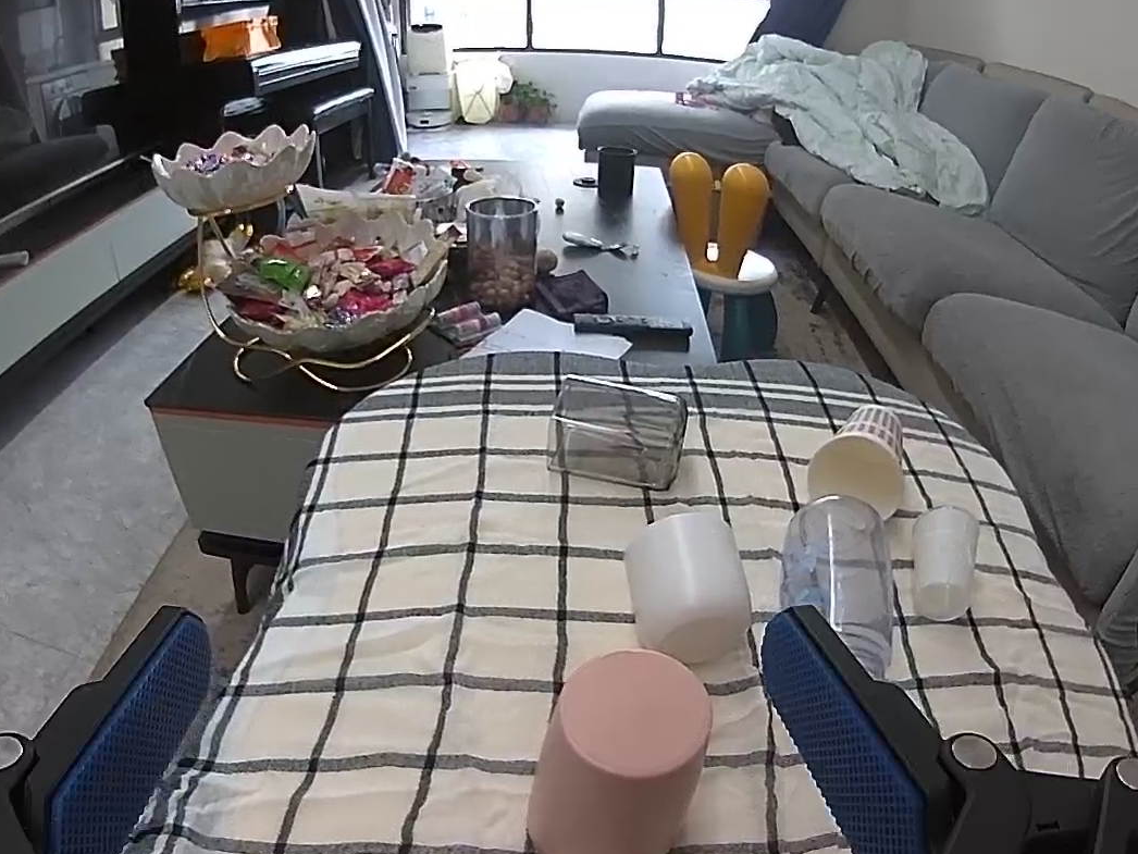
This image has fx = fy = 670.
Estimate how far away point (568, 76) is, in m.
4.25
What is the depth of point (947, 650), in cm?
33.7
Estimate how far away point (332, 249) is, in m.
0.87
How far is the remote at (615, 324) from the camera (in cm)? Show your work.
Real span ≈ 15.8 cm
Edge pixels: (573, 321), (690, 330)
Span in the image = √((690 − 573)² + (330 − 321)²) = 117 px
Depth = focal length × real span / span in the image = 670 × 15.8 / 117 = 90.5 cm
